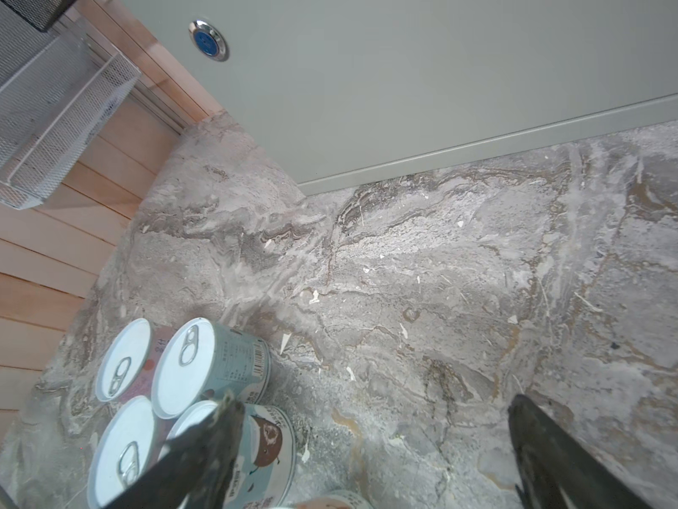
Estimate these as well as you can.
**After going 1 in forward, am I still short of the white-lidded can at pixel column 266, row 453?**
Yes

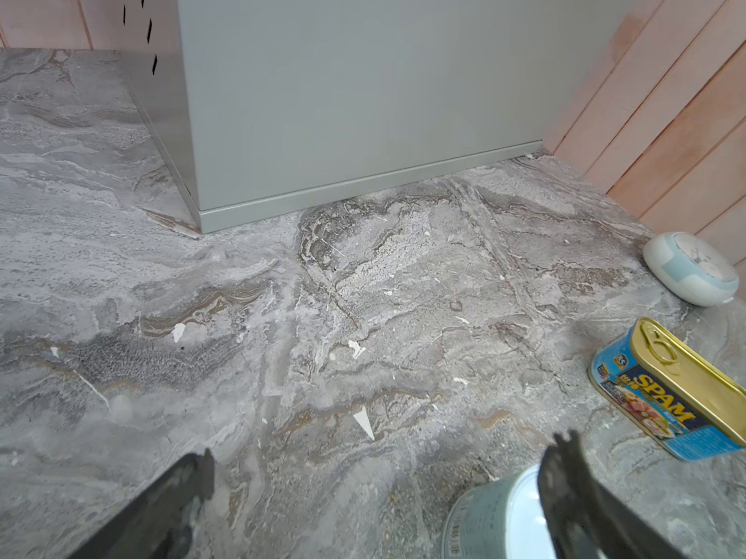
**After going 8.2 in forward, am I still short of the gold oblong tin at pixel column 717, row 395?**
No

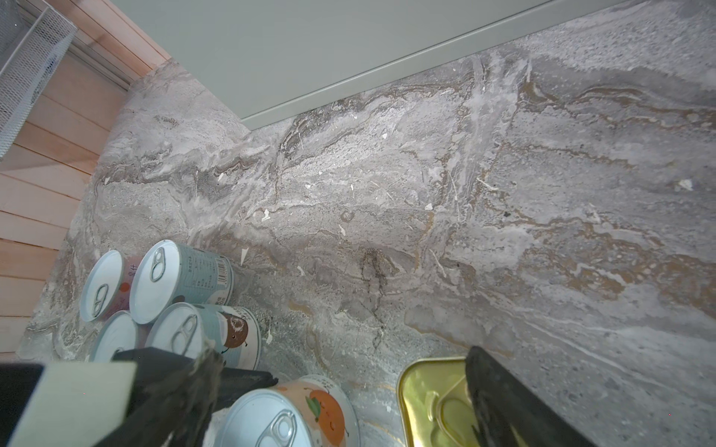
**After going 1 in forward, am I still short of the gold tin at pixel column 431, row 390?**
No

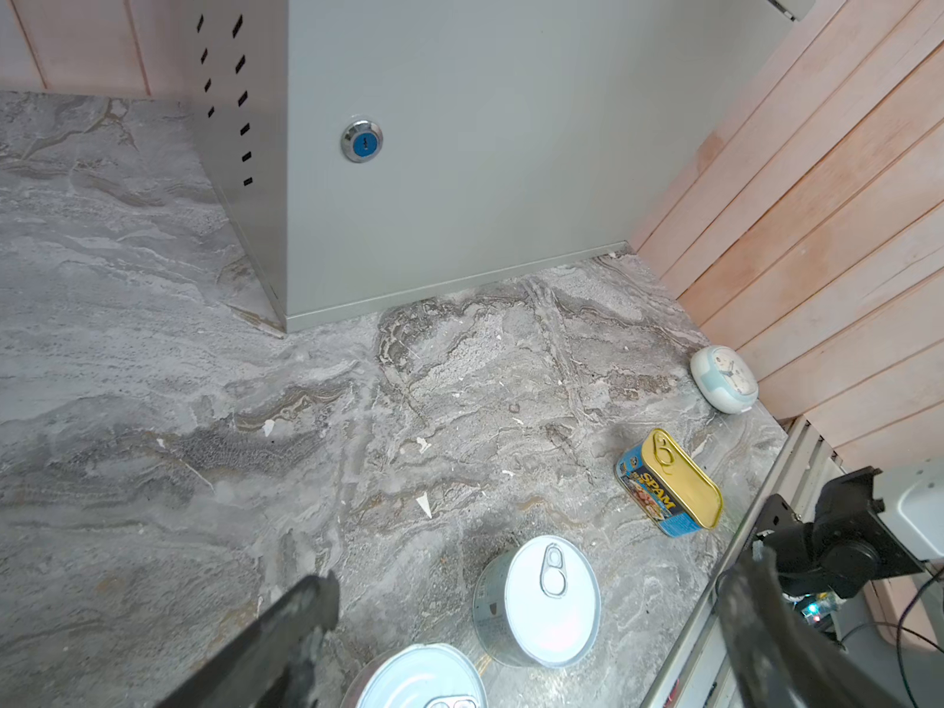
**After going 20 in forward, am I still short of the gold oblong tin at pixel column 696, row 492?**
No

